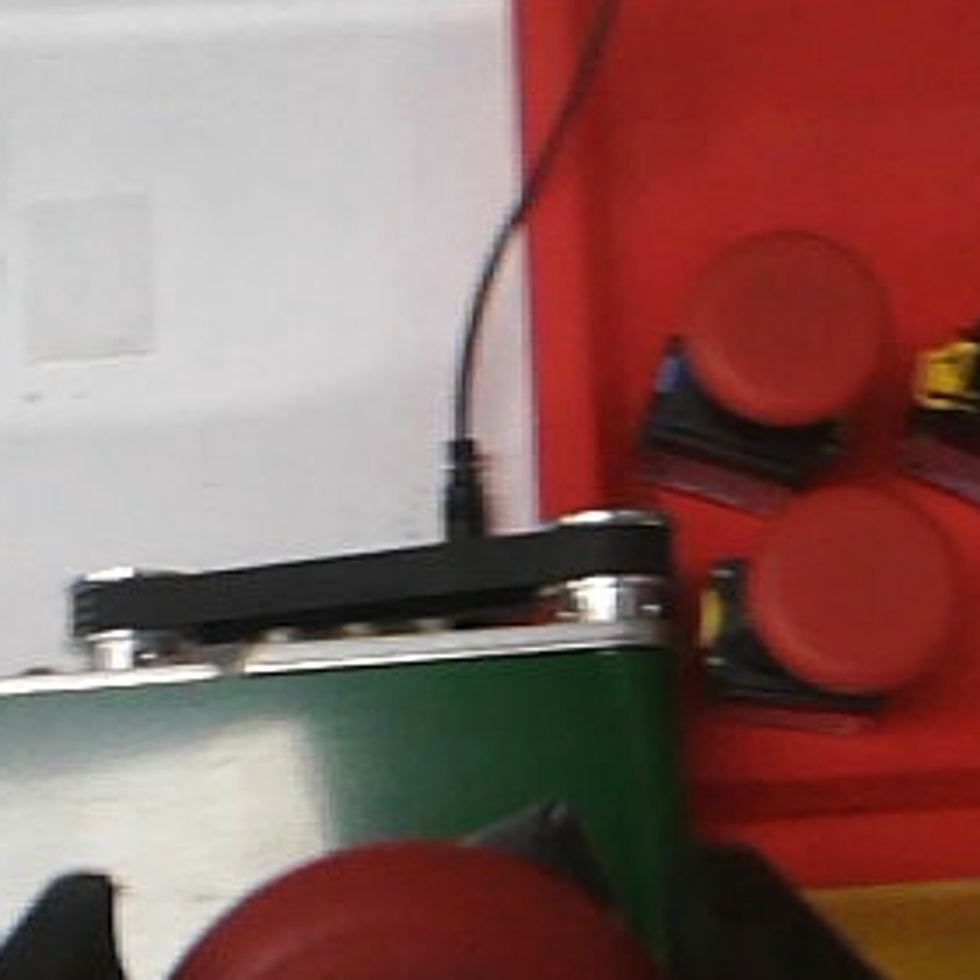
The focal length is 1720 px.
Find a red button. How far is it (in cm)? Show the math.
Location: (785, 337)
Edge pixels: (694, 305), (884, 352)
Size in the image = sqrt((884 - 694)^2 + (352 - 305)^2) = 196 px
Actual size: about 3.5 cm
Distance from the camera = focal length * actual size / size in the image = 1720 * 3.5 / 196 = 30.7 cm
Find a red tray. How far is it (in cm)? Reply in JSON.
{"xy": [946, 33], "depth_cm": 41.5}
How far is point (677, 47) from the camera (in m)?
0.415
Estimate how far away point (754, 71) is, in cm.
41.3
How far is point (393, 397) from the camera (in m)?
0.397
